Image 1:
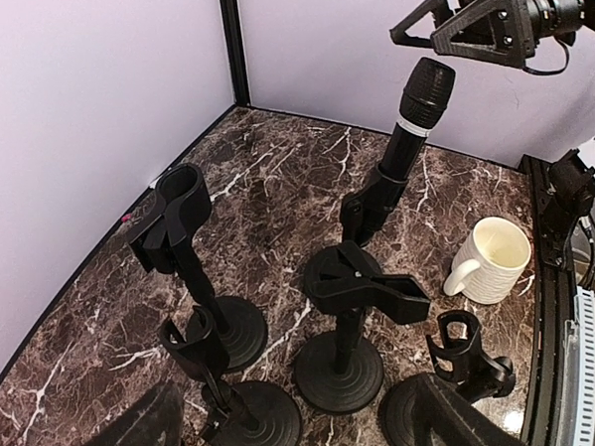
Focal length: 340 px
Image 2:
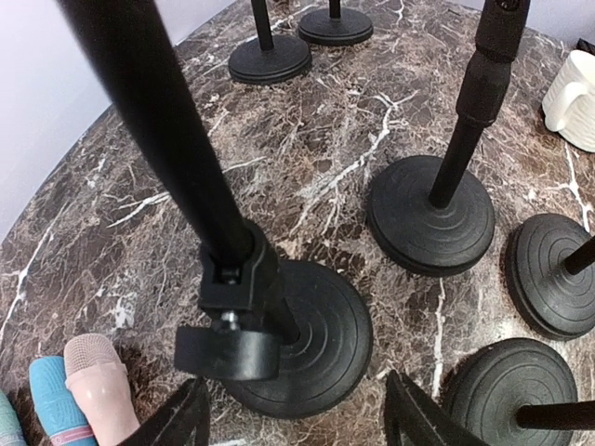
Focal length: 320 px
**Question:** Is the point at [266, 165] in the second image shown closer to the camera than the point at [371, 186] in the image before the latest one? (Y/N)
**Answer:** Y.

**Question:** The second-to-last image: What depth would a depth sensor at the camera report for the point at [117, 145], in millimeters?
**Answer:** 548

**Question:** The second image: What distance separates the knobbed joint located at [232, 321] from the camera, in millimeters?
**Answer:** 77

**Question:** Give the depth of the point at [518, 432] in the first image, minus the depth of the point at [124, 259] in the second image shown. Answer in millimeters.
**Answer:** 47

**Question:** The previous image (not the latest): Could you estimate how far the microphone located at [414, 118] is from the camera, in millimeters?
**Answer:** 289

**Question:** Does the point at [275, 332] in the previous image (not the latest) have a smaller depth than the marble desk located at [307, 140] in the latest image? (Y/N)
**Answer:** N.

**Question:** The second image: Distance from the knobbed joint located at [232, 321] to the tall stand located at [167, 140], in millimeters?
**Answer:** 49

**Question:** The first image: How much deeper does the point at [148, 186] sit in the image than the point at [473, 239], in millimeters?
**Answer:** 248

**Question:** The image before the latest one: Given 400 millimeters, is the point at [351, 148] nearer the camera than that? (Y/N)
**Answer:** N.

